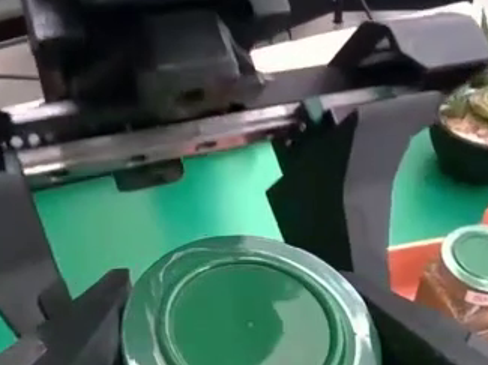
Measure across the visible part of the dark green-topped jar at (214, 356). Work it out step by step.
Real span ≈ 4.1 cm
Edges: (125, 356), (379, 356)
Apparent span = 379 − 125 = 254 px
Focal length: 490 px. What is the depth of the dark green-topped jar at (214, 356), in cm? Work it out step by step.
Distance = focal length × real span / apparent span = 490 × 4.1 / 254 = 7.9 cm
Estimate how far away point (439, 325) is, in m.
0.078
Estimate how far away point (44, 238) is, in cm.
9.8
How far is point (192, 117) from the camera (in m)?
0.126
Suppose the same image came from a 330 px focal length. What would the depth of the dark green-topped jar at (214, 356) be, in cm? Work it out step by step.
Distance = focal length × real span / apparent span = 330 × 4.1 / 254 = 5.3 cm
